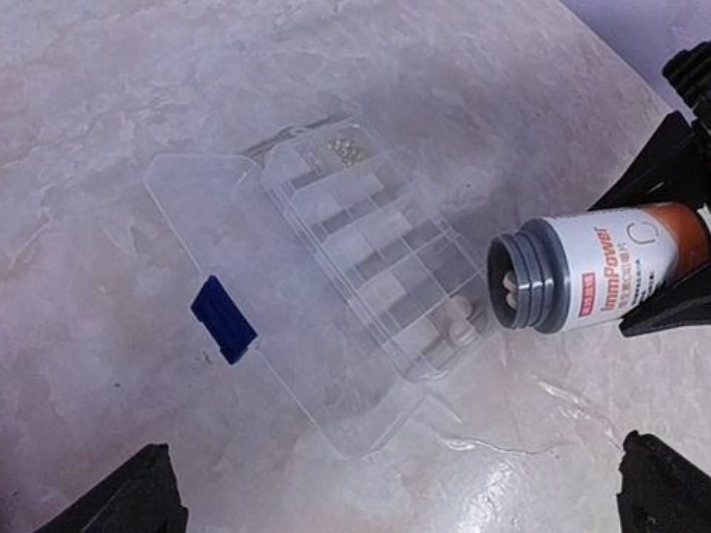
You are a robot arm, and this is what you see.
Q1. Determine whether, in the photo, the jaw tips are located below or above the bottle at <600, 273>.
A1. Below.

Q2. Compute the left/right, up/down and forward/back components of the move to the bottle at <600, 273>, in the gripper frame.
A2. Right by 84 mm, then down by 24 mm, then forward by 110 mm.

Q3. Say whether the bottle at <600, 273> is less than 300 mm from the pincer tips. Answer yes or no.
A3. Yes.

